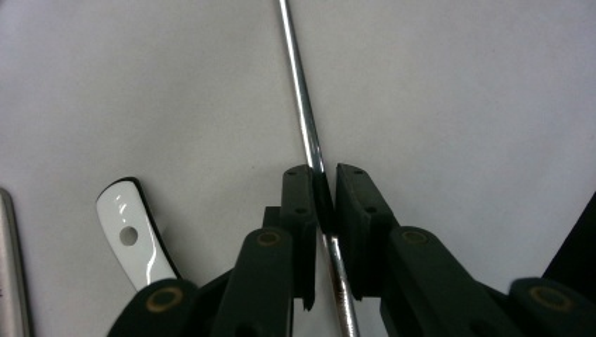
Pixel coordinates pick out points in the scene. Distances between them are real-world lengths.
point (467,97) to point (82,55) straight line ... 0.139 meters.
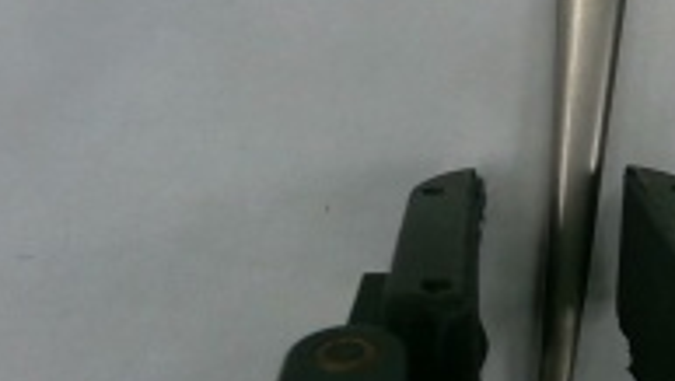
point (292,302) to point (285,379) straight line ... 0.046 meters.
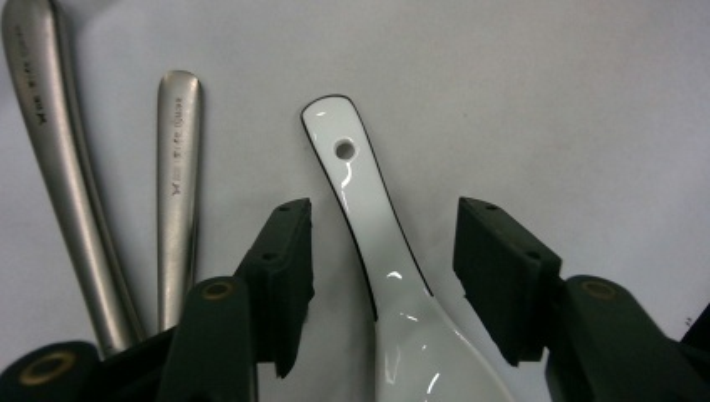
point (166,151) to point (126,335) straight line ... 0.054 meters.
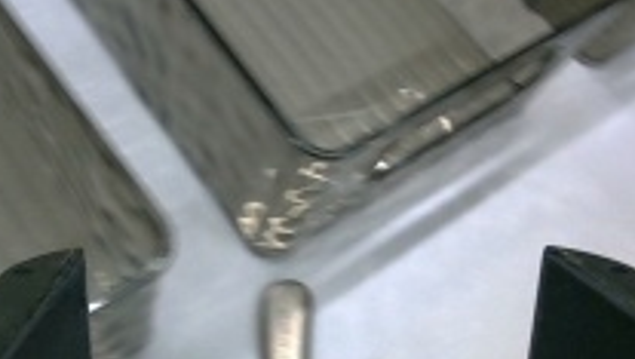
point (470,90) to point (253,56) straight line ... 0.106 meters.
